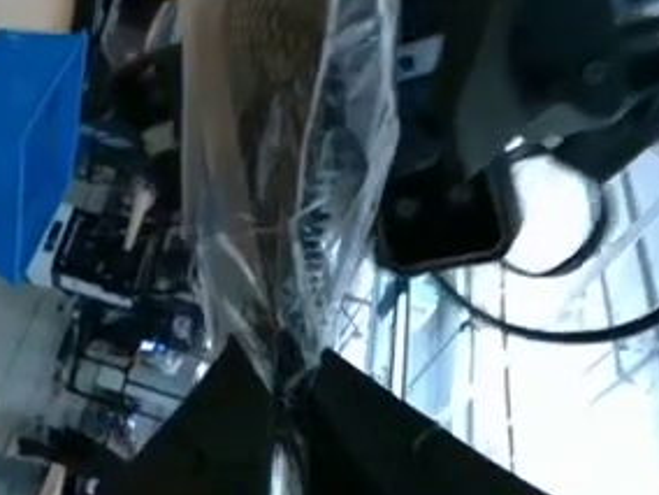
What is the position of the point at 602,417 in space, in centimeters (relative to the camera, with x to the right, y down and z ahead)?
(127.1, 80.6, 387.4)

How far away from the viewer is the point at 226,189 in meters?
0.094

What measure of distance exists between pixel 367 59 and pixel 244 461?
0.169ft

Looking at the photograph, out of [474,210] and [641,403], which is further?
[641,403]

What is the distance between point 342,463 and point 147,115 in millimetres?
195

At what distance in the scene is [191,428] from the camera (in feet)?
0.242

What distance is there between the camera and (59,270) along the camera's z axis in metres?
4.102

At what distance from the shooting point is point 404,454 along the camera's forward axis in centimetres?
7.1

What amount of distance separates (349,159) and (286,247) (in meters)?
0.013

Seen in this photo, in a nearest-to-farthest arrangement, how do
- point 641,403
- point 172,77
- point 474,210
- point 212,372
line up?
point 212,372 → point 172,77 → point 474,210 → point 641,403

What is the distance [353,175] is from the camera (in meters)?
0.095

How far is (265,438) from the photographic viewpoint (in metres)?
0.074

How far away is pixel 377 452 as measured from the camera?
0.072 meters

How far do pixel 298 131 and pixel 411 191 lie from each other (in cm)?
18.0

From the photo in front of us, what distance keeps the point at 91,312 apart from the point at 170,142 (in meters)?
4.388

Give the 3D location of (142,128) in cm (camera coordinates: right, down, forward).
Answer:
(-6.4, -4.0, 25.0)

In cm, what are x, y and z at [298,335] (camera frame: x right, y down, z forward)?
(-0.4, 1.1, 9.4)

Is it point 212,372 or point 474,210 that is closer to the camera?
point 212,372

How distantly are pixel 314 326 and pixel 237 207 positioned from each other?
1.8cm

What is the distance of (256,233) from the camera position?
94 mm

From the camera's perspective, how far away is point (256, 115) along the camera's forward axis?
0.093 meters

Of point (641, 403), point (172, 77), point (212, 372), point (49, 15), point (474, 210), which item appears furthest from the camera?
point (641, 403)
